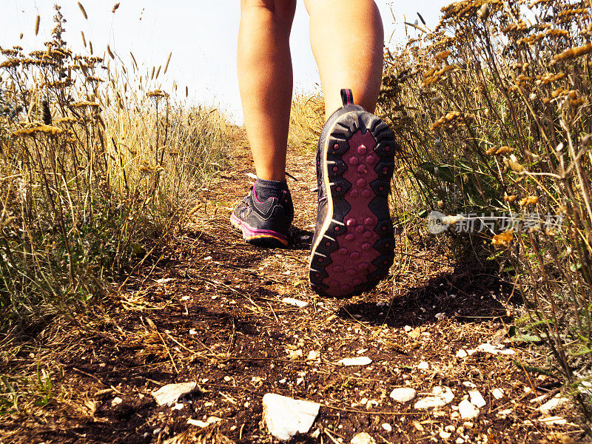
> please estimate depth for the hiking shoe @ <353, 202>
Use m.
0.828
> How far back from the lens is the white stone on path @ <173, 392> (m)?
0.739
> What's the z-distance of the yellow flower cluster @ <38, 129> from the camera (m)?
0.799
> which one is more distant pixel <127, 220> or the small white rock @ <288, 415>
pixel <127, 220>
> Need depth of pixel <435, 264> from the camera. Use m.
1.045
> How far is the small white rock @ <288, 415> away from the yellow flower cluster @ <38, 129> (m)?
0.507
